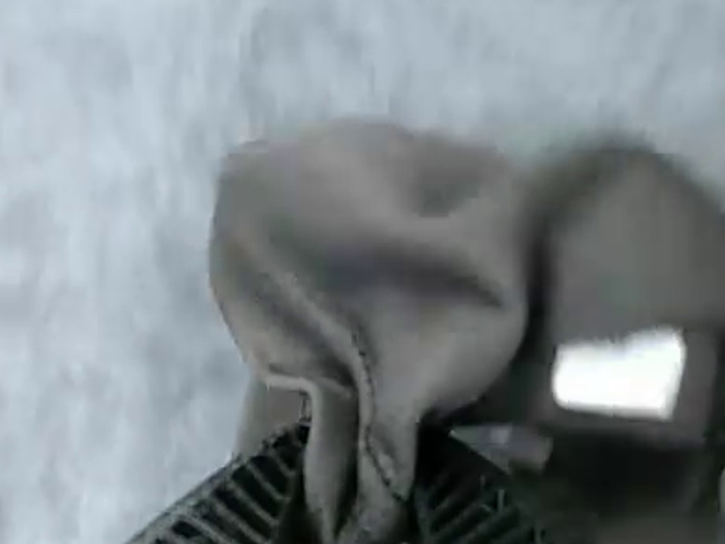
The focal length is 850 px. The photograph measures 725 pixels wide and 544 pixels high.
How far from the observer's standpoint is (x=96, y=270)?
0.151 meters

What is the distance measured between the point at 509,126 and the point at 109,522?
0.096 metres

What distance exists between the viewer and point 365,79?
15.0 cm

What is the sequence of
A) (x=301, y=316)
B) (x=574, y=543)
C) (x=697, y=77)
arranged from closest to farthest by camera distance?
(x=574, y=543)
(x=301, y=316)
(x=697, y=77)

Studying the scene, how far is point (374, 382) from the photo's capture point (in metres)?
0.106

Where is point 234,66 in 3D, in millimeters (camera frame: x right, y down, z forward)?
(-22, -36, 152)

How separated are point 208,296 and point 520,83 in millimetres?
66

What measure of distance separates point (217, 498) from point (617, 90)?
0.096 meters

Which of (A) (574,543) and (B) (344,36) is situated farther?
(B) (344,36)

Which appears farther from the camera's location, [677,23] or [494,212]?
[677,23]

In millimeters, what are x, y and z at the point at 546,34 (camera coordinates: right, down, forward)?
(32, -41, 148)

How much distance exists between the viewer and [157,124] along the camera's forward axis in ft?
0.501

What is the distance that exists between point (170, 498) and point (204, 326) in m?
0.030

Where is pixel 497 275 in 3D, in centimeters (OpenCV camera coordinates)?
(1.7, 0.0, 10.4)

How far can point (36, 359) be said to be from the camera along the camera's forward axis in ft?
0.493

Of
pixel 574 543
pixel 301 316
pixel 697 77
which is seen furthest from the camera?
pixel 697 77

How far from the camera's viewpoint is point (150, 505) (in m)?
0.145

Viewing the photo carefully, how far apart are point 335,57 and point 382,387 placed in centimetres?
6.9

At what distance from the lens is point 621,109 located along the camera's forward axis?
0.146 metres

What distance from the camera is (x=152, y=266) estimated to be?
151 mm

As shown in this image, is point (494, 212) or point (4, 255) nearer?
point (494, 212)

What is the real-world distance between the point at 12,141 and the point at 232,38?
0.141 feet

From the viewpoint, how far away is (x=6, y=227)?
0.153 metres
